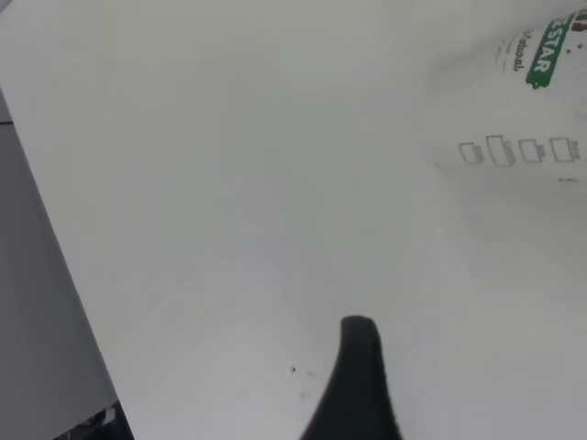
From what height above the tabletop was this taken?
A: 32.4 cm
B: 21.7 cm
A

